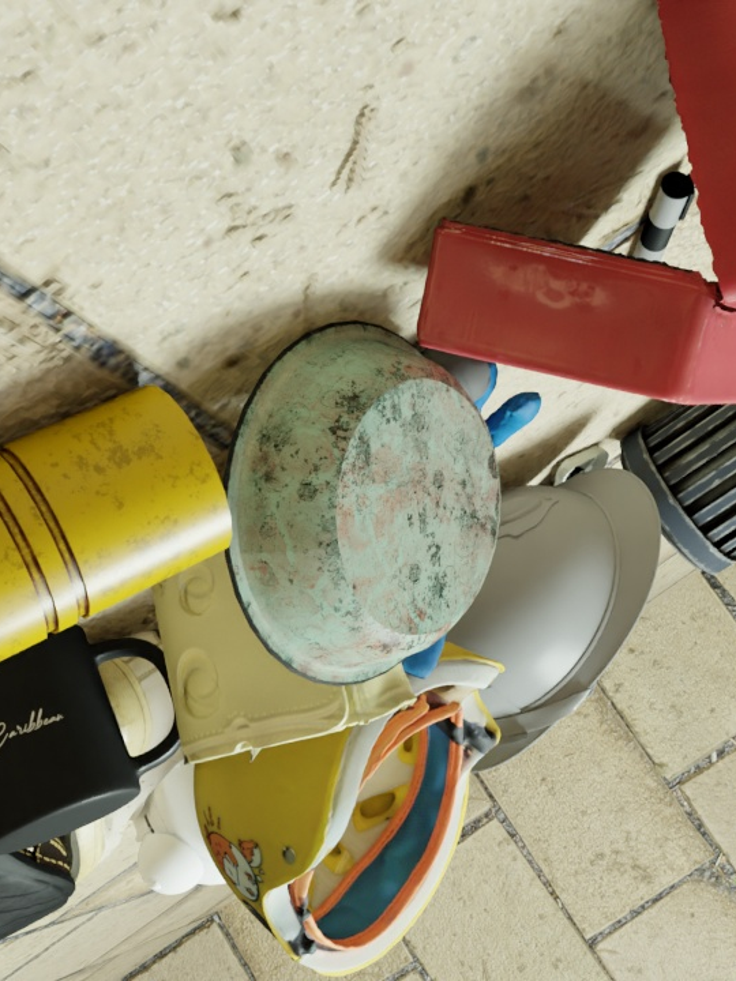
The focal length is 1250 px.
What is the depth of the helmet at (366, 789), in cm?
79.4
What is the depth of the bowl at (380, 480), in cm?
53.2
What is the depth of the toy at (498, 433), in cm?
70.4
